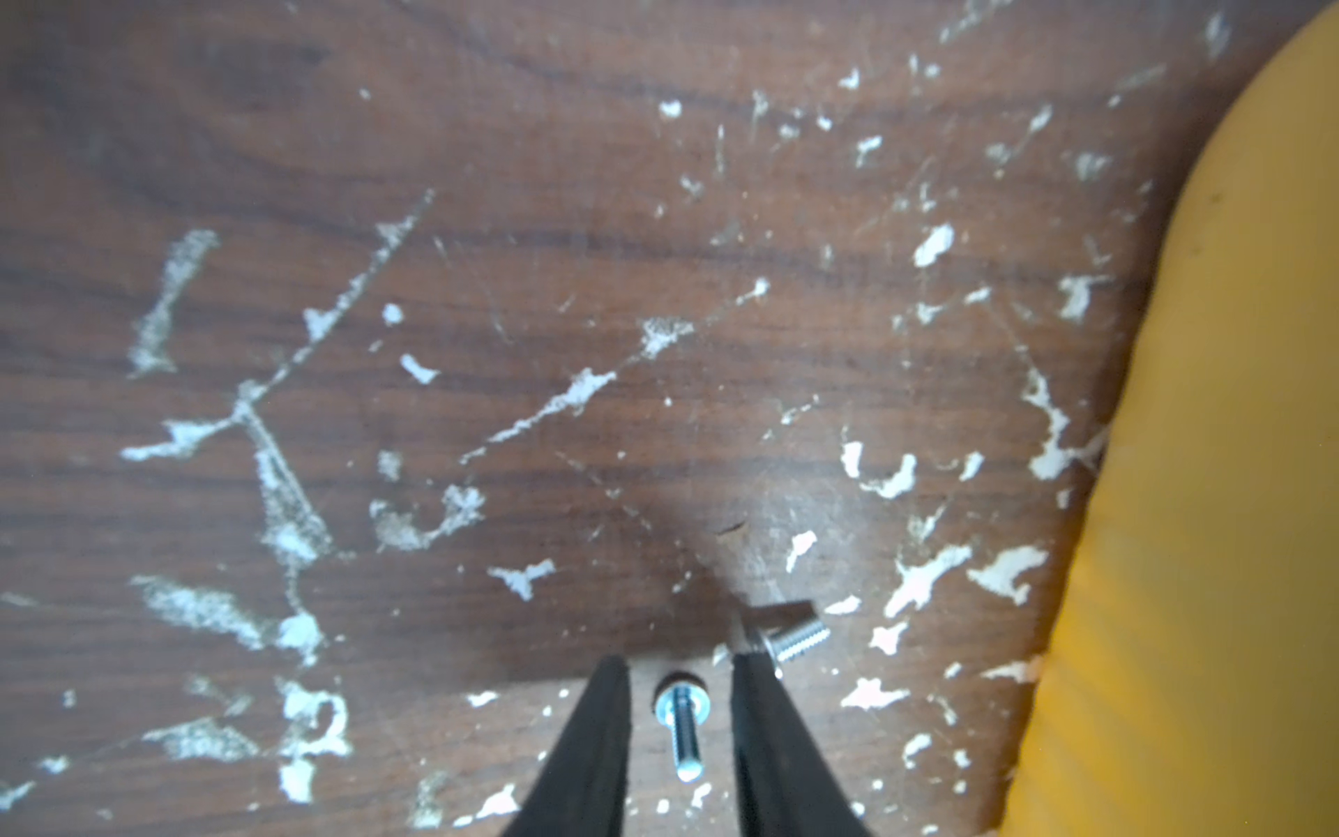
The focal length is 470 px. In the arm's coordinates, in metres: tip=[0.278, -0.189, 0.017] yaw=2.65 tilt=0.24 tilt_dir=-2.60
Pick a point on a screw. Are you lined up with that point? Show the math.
Screw: at (681, 707)
Where the gripper would land: (670, 653)
Error right in the image ≈ 0.002 m
Error up in the image ≈ -0.009 m
Image right, in the arm's axes = (cos(yaw), sin(yaw)) = (cos(2.65), sin(2.65)) = (-0.882, 0.472)
Image up, in the arm's axes = (-sin(yaw), cos(yaw)) = (-0.472, -0.882)
Move = error right × image right + error up × image up = 0.002 × (-0.882, 0.472) + (-0.009) × (-0.472, -0.882) = (0.002, 0.009) m
New position = tip + move = (0.278, -0.189) + (0.002, 0.009) = (0.280, -0.180) m
Length of the move = √(0.002² + 0.009²) = 0.009 m
Lined up (within 0.02 m)? 0.009 < 0.02, so yes
